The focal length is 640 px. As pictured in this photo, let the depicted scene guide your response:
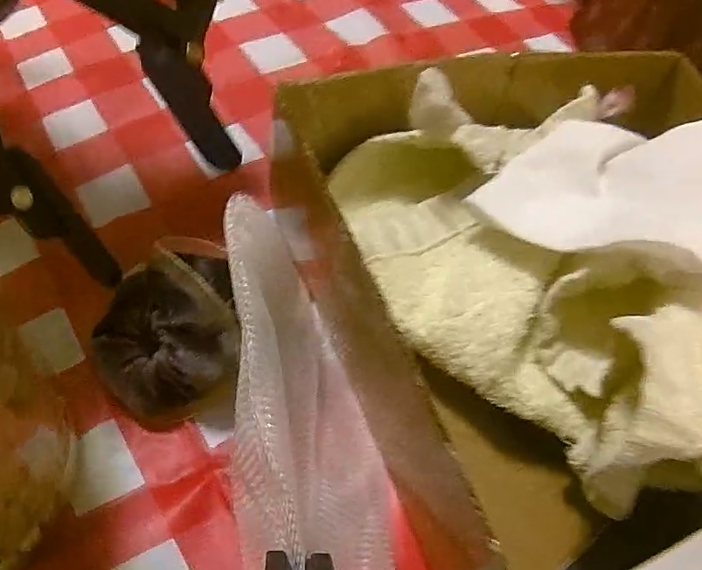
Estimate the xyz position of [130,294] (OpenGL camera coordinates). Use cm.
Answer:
(-7.8, -0.2, -22.6)

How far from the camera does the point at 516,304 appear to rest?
0.218m

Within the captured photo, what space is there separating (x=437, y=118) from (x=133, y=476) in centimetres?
16.8

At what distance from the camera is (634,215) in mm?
206

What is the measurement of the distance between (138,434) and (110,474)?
0.68 inches

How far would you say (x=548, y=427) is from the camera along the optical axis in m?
0.212

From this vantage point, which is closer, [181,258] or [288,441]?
[288,441]

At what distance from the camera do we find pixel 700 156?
208mm

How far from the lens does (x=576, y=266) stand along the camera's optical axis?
8.25 inches

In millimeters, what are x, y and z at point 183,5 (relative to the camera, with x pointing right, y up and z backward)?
(-57, 103, -217)

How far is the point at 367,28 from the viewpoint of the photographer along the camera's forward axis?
361mm

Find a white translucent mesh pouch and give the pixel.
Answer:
(298, 412)

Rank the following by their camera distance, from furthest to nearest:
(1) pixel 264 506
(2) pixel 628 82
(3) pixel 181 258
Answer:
(2) pixel 628 82 → (3) pixel 181 258 → (1) pixel 264 506

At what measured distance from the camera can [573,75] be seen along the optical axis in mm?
274

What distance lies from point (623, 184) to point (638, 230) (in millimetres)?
38

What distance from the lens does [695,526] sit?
7.77 inches

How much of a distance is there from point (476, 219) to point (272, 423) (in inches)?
4.71

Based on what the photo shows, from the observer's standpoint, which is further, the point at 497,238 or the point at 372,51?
the point at 372,51

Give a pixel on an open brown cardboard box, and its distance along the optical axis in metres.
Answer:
[385,368], 0.186 metres
